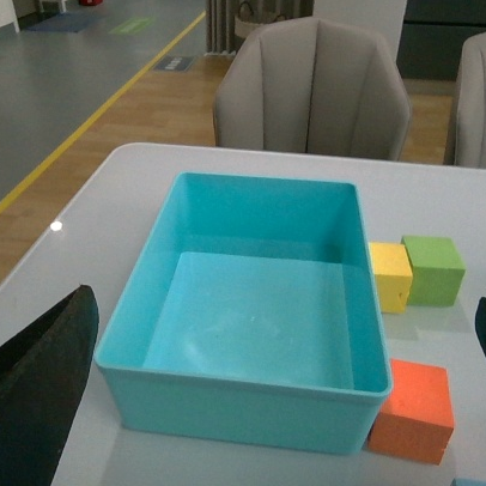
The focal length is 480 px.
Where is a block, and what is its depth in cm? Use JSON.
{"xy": [412, 429], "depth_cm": 39.9}
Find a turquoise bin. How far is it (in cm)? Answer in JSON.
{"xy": [244, 335], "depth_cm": 54.0}
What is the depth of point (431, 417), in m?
0.390
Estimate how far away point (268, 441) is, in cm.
42.5
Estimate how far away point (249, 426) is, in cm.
41.2
